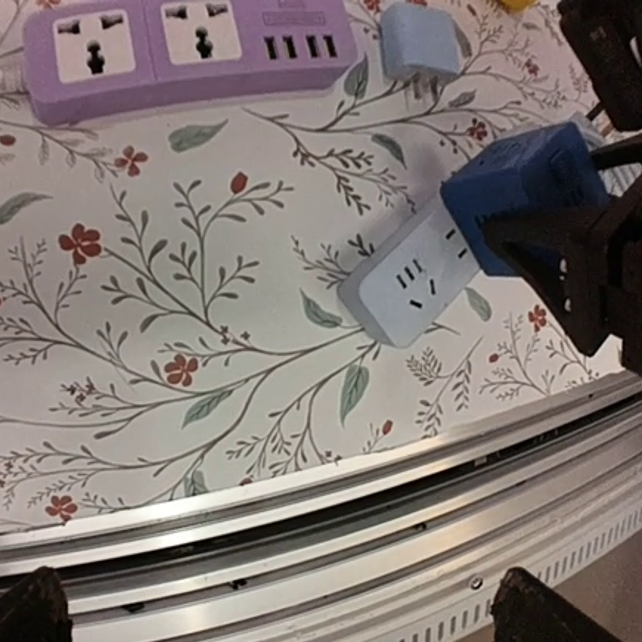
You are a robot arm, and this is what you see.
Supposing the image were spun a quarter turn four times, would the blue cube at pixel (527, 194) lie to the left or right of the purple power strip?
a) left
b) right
b) right
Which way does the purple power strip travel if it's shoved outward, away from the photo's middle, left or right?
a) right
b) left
b) left
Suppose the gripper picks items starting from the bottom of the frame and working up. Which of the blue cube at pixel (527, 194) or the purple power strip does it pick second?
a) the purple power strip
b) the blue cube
a) the purple power strip
